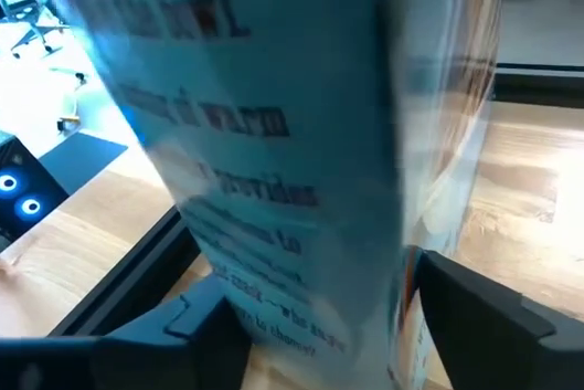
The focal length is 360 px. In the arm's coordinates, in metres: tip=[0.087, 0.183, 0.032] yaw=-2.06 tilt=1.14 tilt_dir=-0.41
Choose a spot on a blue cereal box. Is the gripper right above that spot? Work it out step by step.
Blue cereal box: pixel (283, 166)
Spot straight below the gripper: (353, 340)
Offset right in the image ≈ -0.003 m
Offset up in the image ≈ -0.026 m (as if seen from straight overhead; perspective puts the point's pixel above the landing spot)
Image right, in the arm's axes = (cos(yaw), sin(yaw)) = (cos(-2.06), sin(-2.06)) = (-0.470, -0.883)
Image up, in the arm's axes = (-sin(yaw), cos(yaw)) = (0.883, -0.470)
Move = offset right × image right + offset up × image up = -0.003 × (-0.470, -0.883) + (-0.026) × (0.883, -0.470) = (-0.022, 0.015) m
New position = tip + move = (0.087, 0.183) + (-0.022, 0.015) = (0.065, 0.198) m
Length of the move = √((-0.022)² + 0.015²) = 0.027 m
Lined up (within 0.02 m)? 0.027 ≥ 0.02, so no
